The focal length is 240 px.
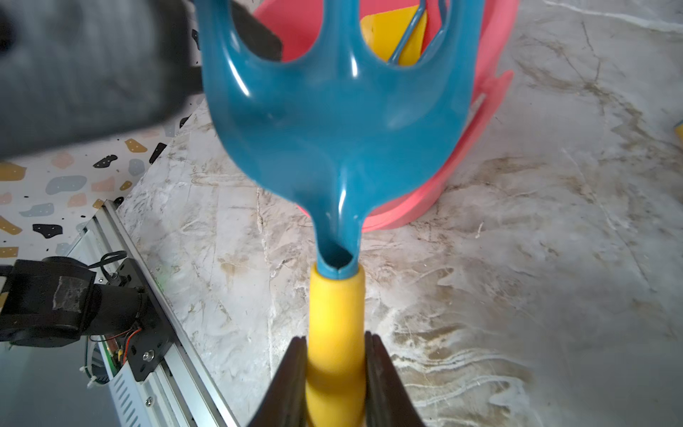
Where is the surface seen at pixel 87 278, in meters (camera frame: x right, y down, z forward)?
(-0.330, 0.082, 0.317)

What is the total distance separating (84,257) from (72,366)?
0.206 meters

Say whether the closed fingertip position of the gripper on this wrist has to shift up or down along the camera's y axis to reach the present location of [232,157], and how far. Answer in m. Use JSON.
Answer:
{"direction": "up", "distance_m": 0.065}

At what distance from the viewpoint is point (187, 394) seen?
29.9 cm

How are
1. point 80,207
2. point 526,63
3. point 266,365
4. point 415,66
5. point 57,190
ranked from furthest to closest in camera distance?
point 80,207, point 57,190, point 526,63, point 266,365, point 415,66

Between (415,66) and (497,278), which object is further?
(497,278)

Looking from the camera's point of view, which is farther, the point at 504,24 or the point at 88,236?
the point at 88,236

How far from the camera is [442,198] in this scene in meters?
0.275

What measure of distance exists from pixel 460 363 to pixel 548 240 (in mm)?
135

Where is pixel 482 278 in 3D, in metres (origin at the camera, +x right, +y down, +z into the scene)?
(0.142, 0.060, 0.233)

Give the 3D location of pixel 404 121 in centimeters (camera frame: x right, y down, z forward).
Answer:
(1.9, -2.3, 6.5)

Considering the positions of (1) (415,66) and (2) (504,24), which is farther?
(2) (504,24)

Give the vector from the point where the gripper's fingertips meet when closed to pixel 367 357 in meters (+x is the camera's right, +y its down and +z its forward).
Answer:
(0.010, -0.005, -0.014)

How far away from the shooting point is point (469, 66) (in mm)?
64

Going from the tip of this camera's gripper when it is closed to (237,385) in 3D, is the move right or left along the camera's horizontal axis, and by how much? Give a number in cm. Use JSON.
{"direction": "left", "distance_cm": 11.7}

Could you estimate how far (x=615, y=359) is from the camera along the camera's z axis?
0.597ft

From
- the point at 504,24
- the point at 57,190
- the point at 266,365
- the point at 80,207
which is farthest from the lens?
the point at 80,207

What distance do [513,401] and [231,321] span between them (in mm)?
307

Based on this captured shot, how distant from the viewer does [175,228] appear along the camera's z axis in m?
0.425

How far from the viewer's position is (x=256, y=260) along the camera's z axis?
33.7cm

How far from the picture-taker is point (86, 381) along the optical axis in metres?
0.363

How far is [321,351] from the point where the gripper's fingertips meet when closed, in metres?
0.026

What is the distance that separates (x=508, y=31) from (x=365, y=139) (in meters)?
0.107

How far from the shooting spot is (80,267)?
1.025 ft

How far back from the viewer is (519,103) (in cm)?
28.3

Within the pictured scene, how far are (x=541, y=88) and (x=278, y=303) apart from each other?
39.7cm

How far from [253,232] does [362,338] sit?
0.312 meters
